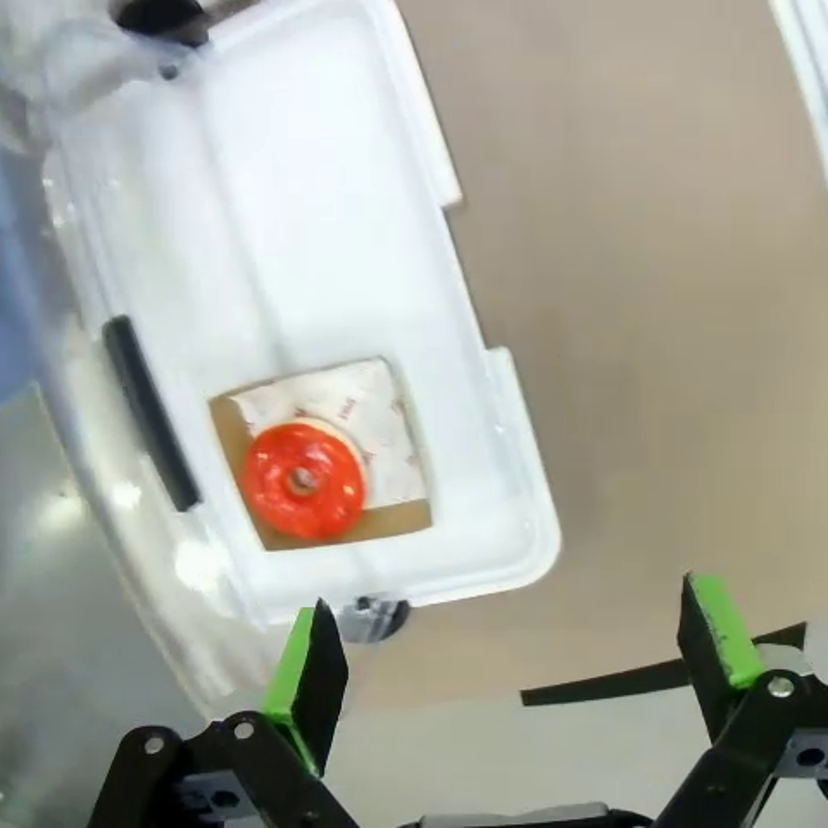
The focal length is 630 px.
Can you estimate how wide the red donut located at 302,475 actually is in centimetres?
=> That'd be about 8.6 centimeters.
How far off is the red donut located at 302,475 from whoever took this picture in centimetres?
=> It's roughly 42.2 centimeters from the lens.
